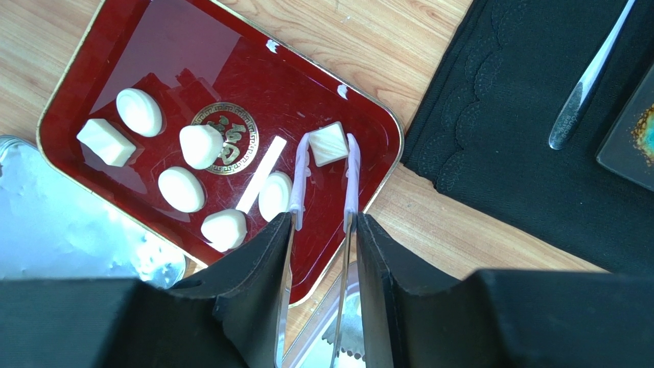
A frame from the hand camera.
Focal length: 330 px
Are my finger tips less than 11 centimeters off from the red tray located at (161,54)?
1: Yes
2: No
2: No
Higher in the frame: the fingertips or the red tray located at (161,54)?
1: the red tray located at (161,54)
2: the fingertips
1: the red tray located at (161,54)
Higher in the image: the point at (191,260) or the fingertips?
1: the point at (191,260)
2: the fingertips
2: the fingertips
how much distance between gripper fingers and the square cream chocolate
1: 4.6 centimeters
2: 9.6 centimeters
2: 9.6 centimeters
